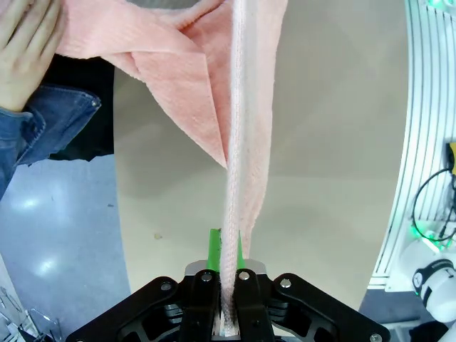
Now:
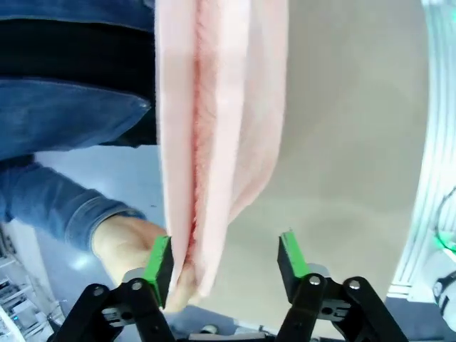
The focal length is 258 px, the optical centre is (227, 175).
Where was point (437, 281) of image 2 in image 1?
[417, 271]
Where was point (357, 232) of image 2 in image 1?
[333, 229]
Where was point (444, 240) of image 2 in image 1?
[421, 229]
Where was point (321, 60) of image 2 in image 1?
[290, 43]
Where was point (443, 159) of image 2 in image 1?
[418, 147]
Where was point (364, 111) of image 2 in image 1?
[338, 99]
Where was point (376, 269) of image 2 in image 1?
[355, 266]
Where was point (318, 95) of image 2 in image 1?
[286, 81]
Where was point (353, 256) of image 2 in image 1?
[329, 254]
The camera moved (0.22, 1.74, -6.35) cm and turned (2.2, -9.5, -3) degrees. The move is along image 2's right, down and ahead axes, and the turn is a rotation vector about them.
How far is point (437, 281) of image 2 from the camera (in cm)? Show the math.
Match in image 1: (417, 271)
Lens distortion: too large to triangulate
Estimated depth ≈ 46.9 cm
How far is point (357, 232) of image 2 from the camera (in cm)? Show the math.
Match in image 1: (333, 229)
Lens distortion: too large to triangulate
Estimated depth ≈ 49.9 cm
